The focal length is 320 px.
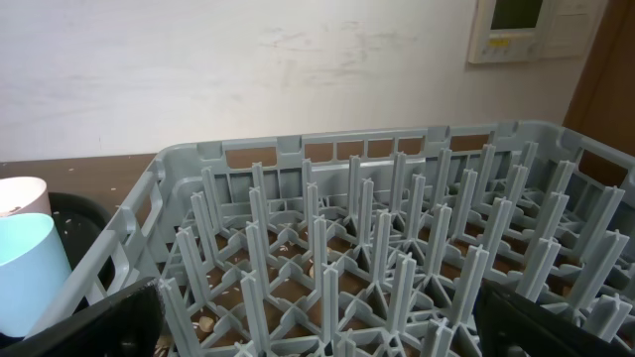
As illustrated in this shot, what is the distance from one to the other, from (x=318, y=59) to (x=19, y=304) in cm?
51.1

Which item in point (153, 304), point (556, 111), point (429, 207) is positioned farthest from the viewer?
point (556, 111)

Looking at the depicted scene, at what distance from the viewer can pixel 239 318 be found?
0.270 meters

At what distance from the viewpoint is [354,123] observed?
641 millimetres

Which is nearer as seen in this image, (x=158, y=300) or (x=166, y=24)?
(x=158, y=300)

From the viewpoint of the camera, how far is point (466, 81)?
24.45 inches

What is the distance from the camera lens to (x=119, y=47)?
54.0 cm

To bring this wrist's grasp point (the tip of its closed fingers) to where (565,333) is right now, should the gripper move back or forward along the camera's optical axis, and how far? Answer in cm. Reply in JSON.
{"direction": "back", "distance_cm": 3.2}

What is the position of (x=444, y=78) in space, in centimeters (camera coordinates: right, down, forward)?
(24.8, -18.9, 61.4)

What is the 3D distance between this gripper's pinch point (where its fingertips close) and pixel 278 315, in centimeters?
21.6

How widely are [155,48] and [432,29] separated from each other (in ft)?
1.585

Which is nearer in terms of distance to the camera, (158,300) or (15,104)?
(158,300)

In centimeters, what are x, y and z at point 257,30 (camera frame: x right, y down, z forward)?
(-9.7, -25.1, 54.6)

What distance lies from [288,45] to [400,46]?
0.202m

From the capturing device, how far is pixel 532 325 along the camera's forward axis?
70 mm

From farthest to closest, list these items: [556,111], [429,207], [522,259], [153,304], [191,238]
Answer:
[556,111] > [429,207] > [522,259] > [191,238] > [153,304]

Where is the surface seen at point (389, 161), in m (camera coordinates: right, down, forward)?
(0.099, -0.022, 0.427)

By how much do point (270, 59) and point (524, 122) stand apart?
40.8cm

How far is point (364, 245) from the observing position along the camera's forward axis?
344mm

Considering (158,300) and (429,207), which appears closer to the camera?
(158,300)

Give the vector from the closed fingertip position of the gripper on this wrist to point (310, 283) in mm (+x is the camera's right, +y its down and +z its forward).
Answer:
(-4, 68, 219)

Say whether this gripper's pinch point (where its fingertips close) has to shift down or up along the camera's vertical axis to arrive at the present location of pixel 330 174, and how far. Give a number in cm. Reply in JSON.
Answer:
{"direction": "up", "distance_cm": 3.9}

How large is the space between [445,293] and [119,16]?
61.5cm

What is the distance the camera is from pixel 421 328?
26.0 cm

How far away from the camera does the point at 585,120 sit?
618mm

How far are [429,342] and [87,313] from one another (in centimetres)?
23.4

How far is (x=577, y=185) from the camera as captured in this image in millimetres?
378
